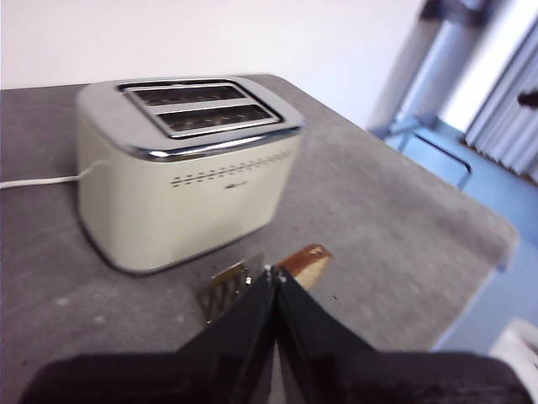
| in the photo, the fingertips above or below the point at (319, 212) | below |
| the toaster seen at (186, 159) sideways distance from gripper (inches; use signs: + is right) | -3.3 |
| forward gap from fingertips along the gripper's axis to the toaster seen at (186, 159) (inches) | 9.3 |
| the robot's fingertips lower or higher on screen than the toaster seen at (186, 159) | lower |
